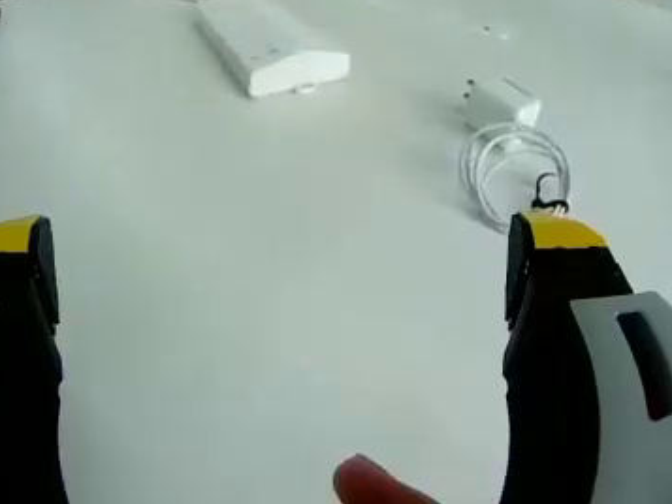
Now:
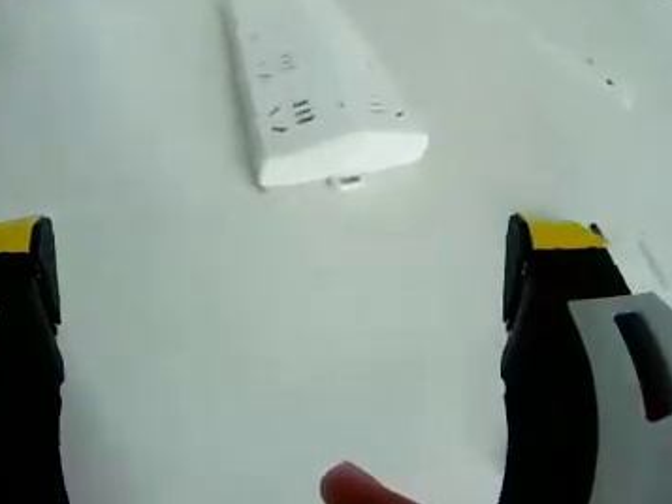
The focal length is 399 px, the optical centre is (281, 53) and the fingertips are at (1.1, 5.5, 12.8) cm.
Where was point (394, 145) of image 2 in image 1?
[332, 63]
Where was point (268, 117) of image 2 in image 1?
[247, 54]
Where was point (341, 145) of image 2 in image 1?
[299, 60]
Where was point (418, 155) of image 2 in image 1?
[347, 70]
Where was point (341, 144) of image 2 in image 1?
[299, 59]
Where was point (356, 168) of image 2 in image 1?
[310, 78]
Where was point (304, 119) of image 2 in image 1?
[272, 51]
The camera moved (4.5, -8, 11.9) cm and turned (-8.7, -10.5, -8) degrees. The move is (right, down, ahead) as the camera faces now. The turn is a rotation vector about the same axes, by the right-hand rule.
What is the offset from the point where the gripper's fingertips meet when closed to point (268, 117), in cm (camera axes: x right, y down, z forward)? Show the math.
Same point in image 1: (247, 54)
Lens distortion: small
Without the rotation = (247, 54) rotated by (8.7, 10.5, 8) degrees = (325, -7)
Disparity in y = -7 - 117 = -124 px
Pixels from centre = -7 - 53 = -60 px
Depth = (focal length * move down - pixels from centre * move ahead) / disparity = (399 * (-8) - (-60) * 11.9) / (-124) = (-3192 - (-714)) / (-124) = -2478 / (-124) = 20.0 cm
Right of the camera = (x - centre x) * depth / focal length = (268 - 281) * 20.0 / 399 = -0.7 cm
Down from the camera = (y - centre y) * depth / focal length = (117 - 53) * 20.0 / 399 = 3.2 cm
From the fingertips = (right, down, depth) - fingertips = (-0.7, 3.2, 20.0) - (1.1, 5.5, 12.8) = (-1.8, -2.3, 7.2) cm
Between the fingers? no
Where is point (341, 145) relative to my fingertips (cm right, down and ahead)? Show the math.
Same point in image 1: (299, 60)
Lens distortion: small
Without the rotation = (299, 60) rotated by (8.7, 10.5, 8) degrees = (377, 6)
Disparity in y = 6 - 145 = -139 px
Pixels from centre = 6 - 53 = -47 px
Depth = (focal length * move down - pixels from centre * move ahead) / disparity = (399 * (-8) - (-47) * 11.9) / (-139) = (-3192 - (-559.3)) / (-139) = -2632.7 / (-139) = 18.9 cm
Right of the camera ~ 2.9 cm
Down from the camera ~ 4.5 cm
From the fingertips = (right, down, depth) - fingertips = (2.9, 4.5, 18.9) - (1.1, 5.5, 12.8) = (1.8, -1.0, 6.1) cm
Between the fingers? no
